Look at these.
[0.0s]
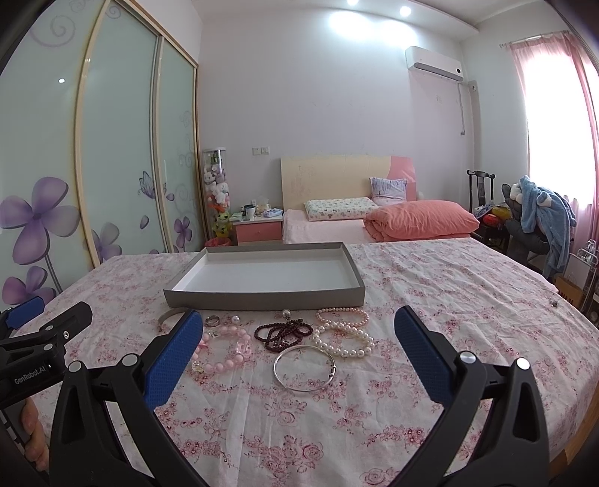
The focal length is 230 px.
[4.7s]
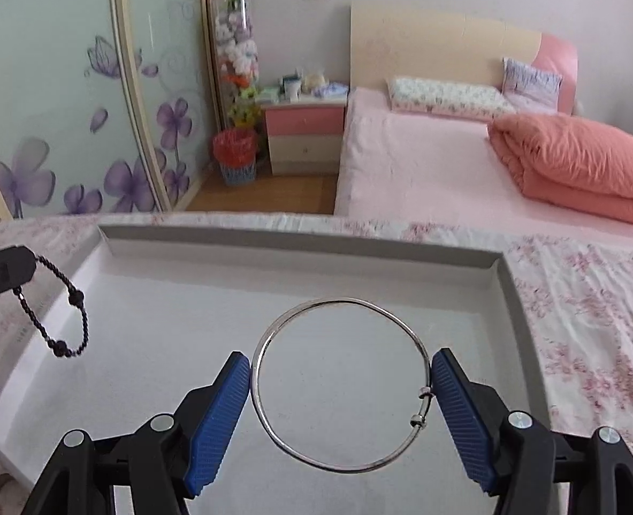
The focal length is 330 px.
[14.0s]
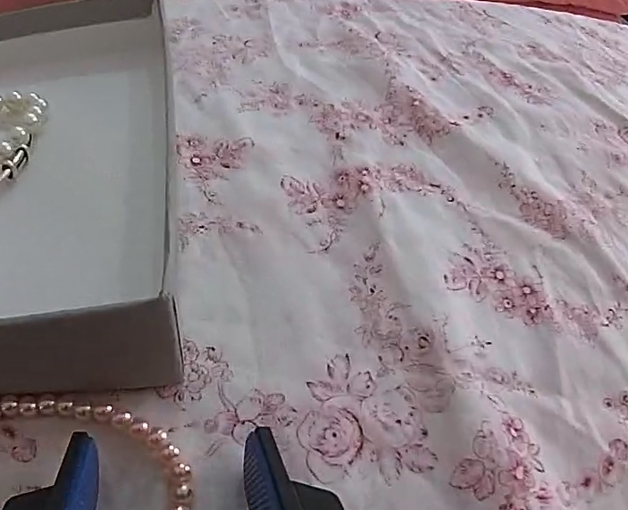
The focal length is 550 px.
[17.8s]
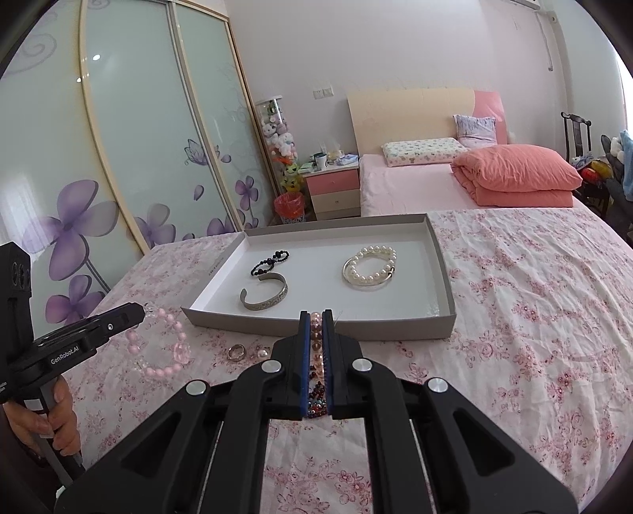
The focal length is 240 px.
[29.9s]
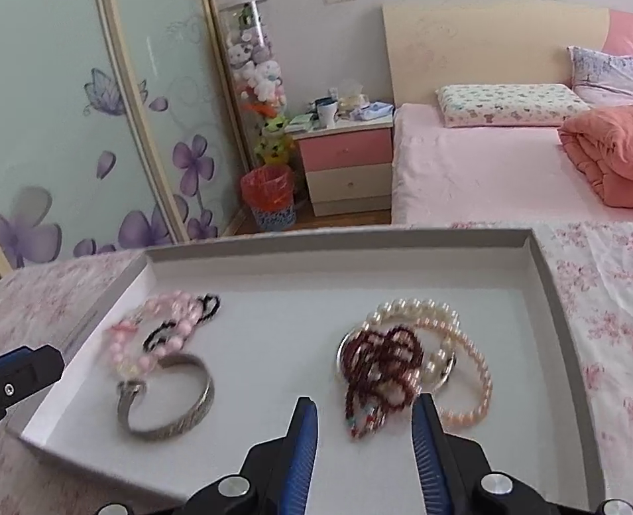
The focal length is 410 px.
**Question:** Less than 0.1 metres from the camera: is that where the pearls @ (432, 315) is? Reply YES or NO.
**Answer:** NO.

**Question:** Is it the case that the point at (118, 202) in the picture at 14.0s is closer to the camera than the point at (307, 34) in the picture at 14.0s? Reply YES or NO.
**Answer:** YES.

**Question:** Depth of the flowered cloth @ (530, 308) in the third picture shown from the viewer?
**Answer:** The distance between the lens and the flowered cloth @ (530, 308) in the third picture shown is 0.17 metres.

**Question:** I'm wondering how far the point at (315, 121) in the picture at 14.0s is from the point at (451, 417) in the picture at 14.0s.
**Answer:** From the point at (451, 417) in the picture at 14.0s to the point at (315, 121) in the picture at 14.0s it is 0.14 metres.

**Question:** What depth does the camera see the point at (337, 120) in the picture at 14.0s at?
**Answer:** The estimated depth of the point at (337, 120) in the picture at 14.0s from the camera is 0.23 metres.

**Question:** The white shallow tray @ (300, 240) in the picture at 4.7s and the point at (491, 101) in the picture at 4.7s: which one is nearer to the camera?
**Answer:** Weighing the white shallow tray @ (300, 240) in the picture at 4.7s against the point at (491, 101) in the picture at 4.7s for camera distance, the nearer is the white shallow tray @ (300, 240) in the picture at 4.7s.

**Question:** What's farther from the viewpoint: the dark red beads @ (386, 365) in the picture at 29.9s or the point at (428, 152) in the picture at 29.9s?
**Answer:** Between the dark red beads @ (386, 365) in the picture at 29.9s and the point at (428, 152) in the picture at 29.9s, the object deeper in the scene is the point at (428, 152) in the picture at 29.9s.

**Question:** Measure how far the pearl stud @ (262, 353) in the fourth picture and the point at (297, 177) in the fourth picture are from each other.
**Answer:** Taking depth into account, the pearl stud @ (262, 353) in the fourth picture and the point at (297, 177) in the fourth picture are 2.05 metres apart.

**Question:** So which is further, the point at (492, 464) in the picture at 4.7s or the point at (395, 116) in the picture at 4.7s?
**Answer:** Between the point at (492, 464) in the picture at 4.7s and the point at (395, 116) in the picture at 4.7s, the object deeper in the scene is the point at (395, 116) in the picture at 4.7s.

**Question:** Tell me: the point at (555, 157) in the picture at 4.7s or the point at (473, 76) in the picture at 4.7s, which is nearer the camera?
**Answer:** Of the point at (555, 157) in the picture at 4.7s and the point at (473, 76) in the picture at 4.7s, nearest the camera position is the point at (555, 157) in the picture at 4.7s.

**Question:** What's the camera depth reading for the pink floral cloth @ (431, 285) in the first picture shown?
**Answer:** The pink floral cloth @ (431, 285) in the first picture shown appears at a camera distance of 0.37 metres.

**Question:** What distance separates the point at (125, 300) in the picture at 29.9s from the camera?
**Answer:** From the lens, the point at (125, 300) in the picture at 29.9s is about 0.33 metres away.

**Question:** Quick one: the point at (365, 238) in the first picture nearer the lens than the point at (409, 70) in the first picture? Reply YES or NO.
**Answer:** YES.

